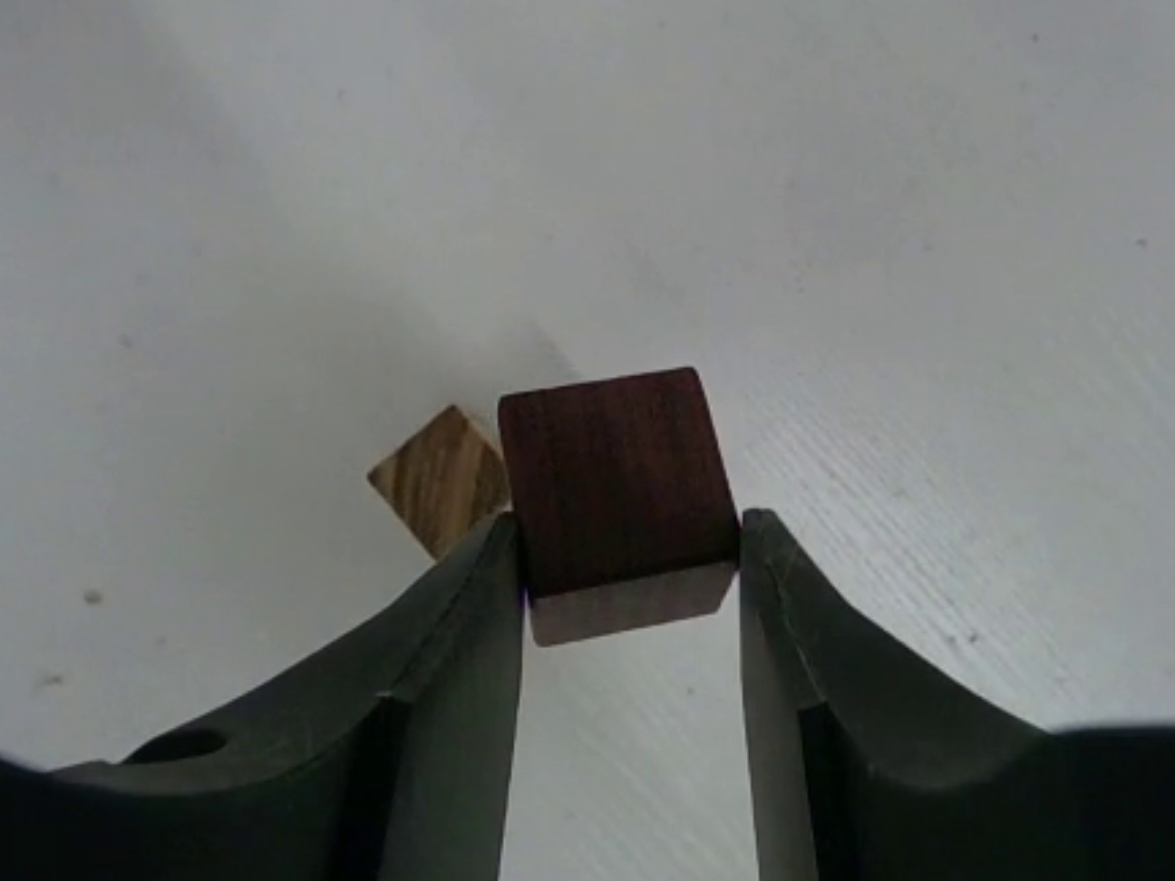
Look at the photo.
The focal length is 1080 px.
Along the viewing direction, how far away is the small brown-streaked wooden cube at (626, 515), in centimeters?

14.3 cm.

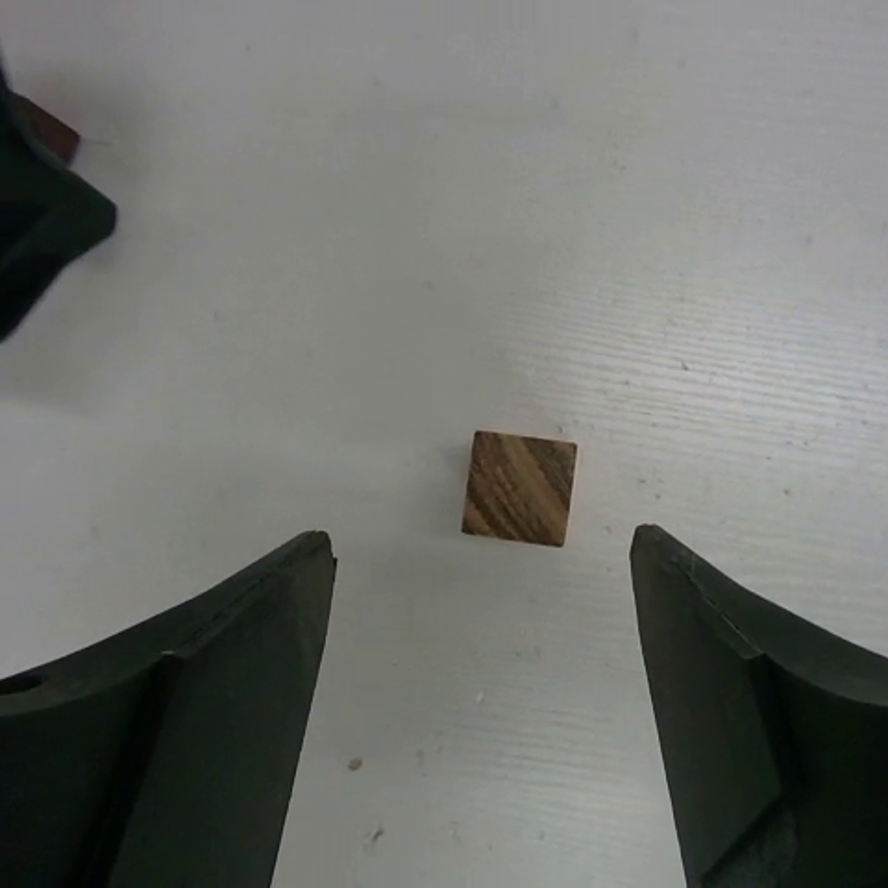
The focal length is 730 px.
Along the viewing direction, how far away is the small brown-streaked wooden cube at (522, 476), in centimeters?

20.3 cm.

